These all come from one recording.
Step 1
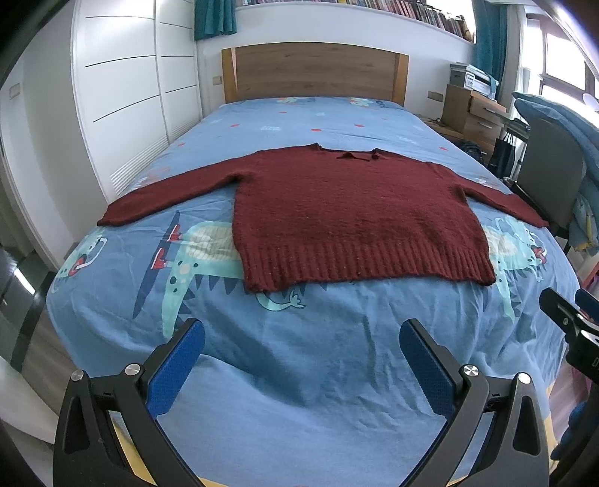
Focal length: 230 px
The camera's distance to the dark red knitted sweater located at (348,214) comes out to 372 millimetres.
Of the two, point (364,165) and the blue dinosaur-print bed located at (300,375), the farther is point (364,165).
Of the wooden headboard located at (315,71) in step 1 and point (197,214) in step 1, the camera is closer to point (197,214) in step 1.
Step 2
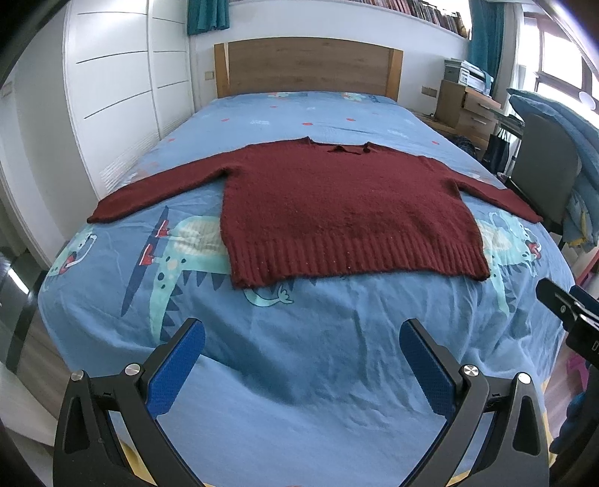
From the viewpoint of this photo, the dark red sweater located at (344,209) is 362 millimetres away.
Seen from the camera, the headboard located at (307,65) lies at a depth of 1359 millimetres.
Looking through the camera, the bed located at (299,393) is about 186 millimetres away.
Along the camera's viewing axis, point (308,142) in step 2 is 583 millimetres out.
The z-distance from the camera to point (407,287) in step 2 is 257 millimetres.
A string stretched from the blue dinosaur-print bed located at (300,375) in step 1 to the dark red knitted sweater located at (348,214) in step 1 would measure 259 millimetres.
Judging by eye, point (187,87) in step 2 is 1438 millimetres from the camera.
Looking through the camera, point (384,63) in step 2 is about 1292 millimetres away.
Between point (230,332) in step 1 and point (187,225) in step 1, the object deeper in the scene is point (187,225) in step 1.
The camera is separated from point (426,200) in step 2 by 392 millimetres.
